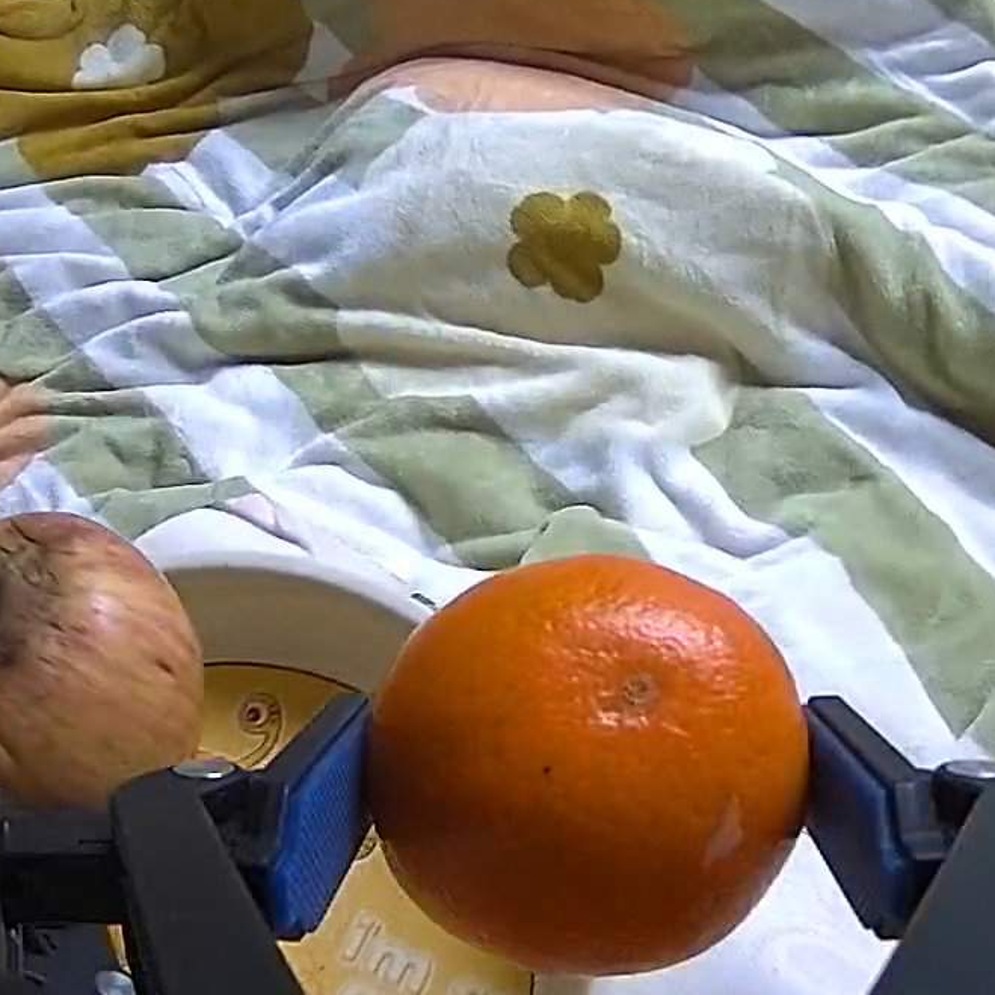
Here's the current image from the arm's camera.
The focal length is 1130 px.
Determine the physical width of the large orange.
1.9 inches

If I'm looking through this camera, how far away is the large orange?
4.4 inches

